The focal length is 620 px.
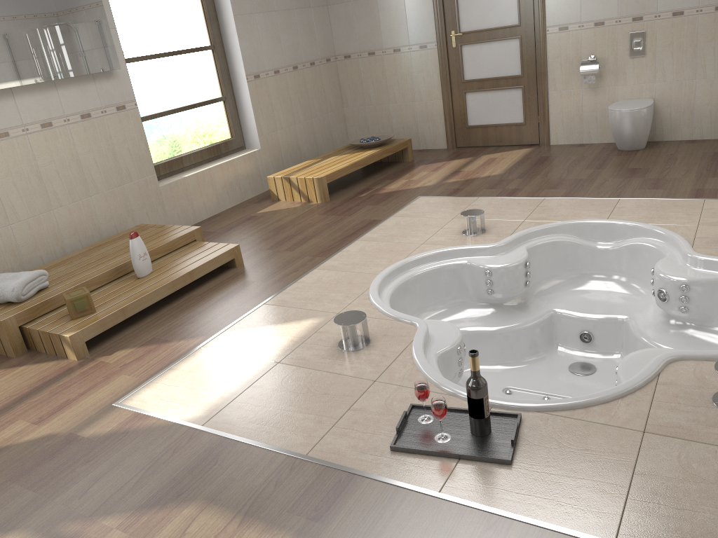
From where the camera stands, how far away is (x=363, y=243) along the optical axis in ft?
13.5

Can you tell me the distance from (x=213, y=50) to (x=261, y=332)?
3.41m

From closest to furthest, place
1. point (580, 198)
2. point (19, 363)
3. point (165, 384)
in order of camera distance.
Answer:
point (165, 384)
point (19, 363)
point (580, 198)

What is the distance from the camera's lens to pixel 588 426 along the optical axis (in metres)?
2.05

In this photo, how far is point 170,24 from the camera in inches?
200

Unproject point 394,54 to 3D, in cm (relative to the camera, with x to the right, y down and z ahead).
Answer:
(37, -221, 643)

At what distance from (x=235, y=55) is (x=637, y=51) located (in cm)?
348

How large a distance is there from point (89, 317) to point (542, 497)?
8.05ft

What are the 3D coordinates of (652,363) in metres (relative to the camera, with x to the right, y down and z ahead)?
(1.09, 0.35, 2.30)

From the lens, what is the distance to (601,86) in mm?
5543

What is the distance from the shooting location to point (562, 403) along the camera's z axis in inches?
85.1

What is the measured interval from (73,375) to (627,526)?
2.46 metres

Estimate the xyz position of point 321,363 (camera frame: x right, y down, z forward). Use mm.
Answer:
(-164, 412, 2716)

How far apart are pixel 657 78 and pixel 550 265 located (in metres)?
2.53

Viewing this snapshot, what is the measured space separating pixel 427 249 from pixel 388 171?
7.55 ft

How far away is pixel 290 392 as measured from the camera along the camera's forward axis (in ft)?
8.30

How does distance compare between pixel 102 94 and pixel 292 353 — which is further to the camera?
pixel 102 94

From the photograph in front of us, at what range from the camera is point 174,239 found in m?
4.09

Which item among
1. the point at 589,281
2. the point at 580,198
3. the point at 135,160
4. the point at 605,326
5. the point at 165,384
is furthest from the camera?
the point at 135,160

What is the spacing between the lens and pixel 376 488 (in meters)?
1.93

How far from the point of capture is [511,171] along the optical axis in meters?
5.26

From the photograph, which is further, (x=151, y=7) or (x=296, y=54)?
(x=296, y=54)

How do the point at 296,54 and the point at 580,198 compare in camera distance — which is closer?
the point at 580,198
